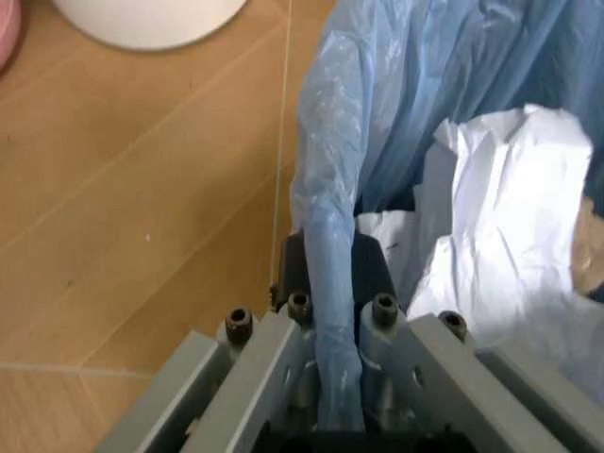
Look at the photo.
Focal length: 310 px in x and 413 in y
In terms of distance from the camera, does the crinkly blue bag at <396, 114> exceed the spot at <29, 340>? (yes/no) No
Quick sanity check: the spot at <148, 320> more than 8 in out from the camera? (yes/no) Yes
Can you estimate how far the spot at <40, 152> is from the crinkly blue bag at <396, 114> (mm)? I'd say 433 mm.
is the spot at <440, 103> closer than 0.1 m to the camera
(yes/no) No
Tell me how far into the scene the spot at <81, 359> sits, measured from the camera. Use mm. It's about 327 mm away.
